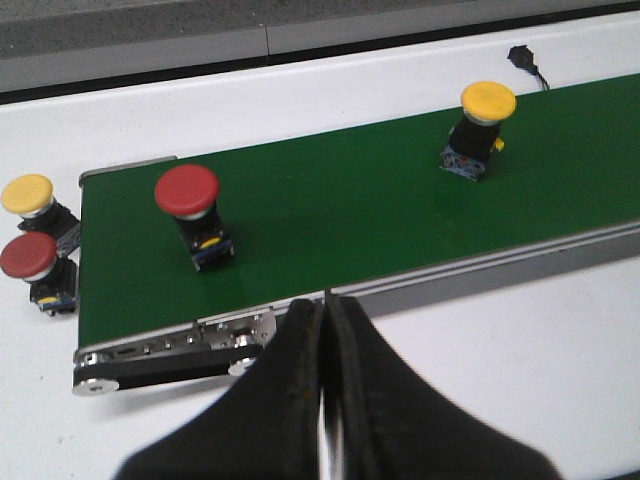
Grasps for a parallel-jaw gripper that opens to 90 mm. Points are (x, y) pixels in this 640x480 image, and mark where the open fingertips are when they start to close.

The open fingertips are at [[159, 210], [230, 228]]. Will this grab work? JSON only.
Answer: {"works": true}

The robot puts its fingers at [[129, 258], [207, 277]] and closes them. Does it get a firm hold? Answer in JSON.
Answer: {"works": false, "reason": "misses"}

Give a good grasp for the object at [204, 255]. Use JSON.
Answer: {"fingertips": [[151, 231], [240, 199]]}

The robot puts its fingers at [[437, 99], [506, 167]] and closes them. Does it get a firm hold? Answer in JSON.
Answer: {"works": true}

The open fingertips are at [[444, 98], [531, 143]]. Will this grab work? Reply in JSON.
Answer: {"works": true}

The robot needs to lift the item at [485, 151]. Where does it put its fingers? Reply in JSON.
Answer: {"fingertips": [[439, 116], [519, 138]]}

